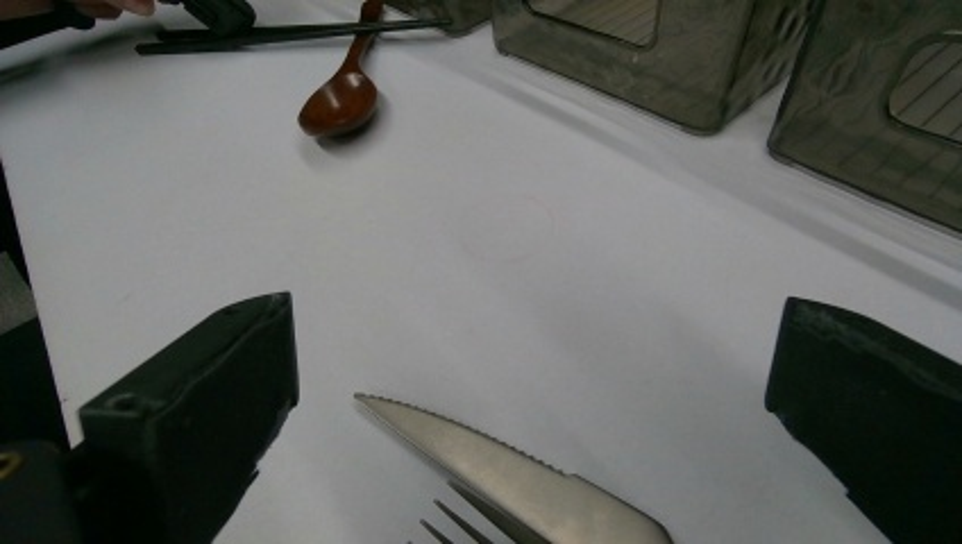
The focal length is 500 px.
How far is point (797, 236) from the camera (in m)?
0.180
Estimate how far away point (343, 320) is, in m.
0.183
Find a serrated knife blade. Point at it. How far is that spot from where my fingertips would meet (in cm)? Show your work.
Where the fingertips would meet: pixel (519, 300), depth ≈ 11.2 cm
Serrated knife blade: pixel (570, 511), depth ≈ 13.0 cm
Ahead = object depth − fingertip depth = 13.0 − 11.2 = 1.8 cm
Right of the fingertips ≈ 1.5 cm
Down from the fingertips ≈ 5.7 cm
Total distance = √(ahead² + right² + down²) = √(1.8² + 1.5² + 5.7²) = 6.2 cm
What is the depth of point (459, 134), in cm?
24.8
